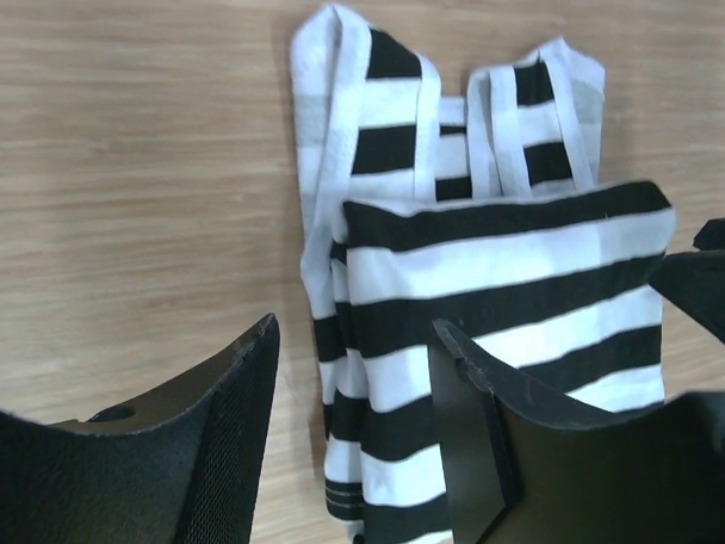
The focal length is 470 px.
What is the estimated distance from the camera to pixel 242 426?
3.87 inches

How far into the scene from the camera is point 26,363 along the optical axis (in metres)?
0.173

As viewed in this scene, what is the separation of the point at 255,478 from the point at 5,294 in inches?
4.92

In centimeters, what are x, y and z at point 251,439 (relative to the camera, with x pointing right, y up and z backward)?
(-2.5, -3.8, -10.6)

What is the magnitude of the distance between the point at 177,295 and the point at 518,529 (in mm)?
155

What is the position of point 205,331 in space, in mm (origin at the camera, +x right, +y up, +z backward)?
(-64, -24, -193)

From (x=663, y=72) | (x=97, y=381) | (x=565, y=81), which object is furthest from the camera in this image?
(x=663, y=72)

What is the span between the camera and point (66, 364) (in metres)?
0.177

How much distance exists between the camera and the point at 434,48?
0.208 metres

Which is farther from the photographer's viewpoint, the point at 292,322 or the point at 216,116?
the point at 292,322

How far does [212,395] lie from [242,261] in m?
0.114

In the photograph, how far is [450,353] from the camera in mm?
113

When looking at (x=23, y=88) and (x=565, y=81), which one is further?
(x=565, y=81)

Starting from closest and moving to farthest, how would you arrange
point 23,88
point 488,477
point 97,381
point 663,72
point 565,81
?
point 488,477
point 23,88
point 97,381
point 565,81
point 663,72

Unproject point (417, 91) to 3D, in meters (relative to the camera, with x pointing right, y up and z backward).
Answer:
(0.023, 0.076, -0.197)

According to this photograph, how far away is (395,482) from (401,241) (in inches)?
3.50

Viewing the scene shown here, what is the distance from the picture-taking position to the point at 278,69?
18.8 cm

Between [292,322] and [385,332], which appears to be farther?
[292,322]

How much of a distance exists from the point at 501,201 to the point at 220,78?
0.405 ft

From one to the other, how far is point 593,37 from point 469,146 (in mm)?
91

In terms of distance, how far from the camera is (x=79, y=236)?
17.3 centimetres

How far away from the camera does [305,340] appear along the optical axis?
207mm

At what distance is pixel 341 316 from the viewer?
19.0cm
